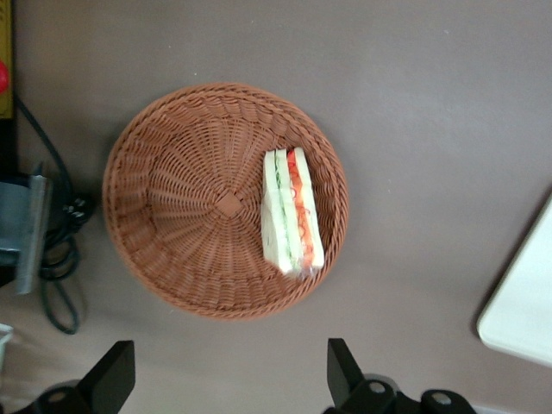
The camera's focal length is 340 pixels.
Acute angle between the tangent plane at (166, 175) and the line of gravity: 88°
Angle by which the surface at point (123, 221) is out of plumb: 28°
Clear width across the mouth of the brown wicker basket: 27.1 cm
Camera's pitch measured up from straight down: 15°
